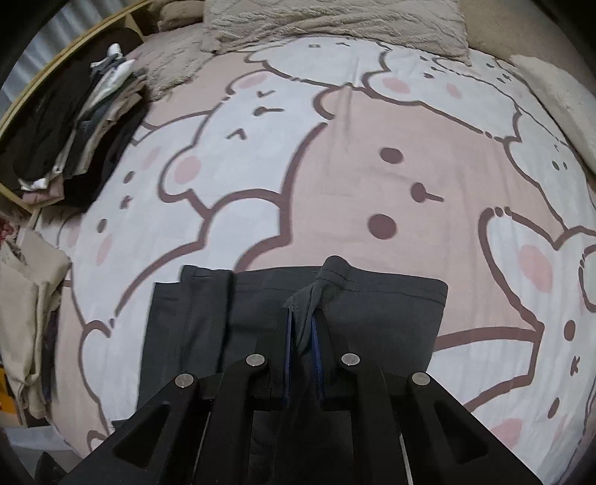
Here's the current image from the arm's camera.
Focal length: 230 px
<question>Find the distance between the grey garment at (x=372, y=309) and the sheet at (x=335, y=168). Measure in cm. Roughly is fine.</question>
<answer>Roughly 13 cm in a straight line.</answer>
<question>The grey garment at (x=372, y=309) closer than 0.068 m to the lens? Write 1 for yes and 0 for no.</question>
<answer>0</answer>
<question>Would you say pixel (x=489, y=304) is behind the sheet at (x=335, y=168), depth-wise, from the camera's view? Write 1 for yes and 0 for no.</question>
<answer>0</answer>
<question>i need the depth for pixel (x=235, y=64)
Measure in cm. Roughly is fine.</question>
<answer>Roughly 34 cm from the viewpoint.</answer>
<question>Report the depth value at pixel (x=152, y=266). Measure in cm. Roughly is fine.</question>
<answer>It's about 20 cm away.</answer>
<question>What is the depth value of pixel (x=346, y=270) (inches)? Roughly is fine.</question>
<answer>6 in from the camera.</answer>
